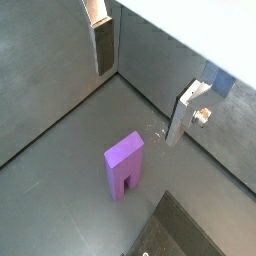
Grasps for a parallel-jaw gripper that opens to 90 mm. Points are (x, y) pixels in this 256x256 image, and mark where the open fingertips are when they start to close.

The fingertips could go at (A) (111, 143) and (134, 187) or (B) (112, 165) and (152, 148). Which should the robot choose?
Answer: A

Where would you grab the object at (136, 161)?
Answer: [[119, 135], [128, 198]]

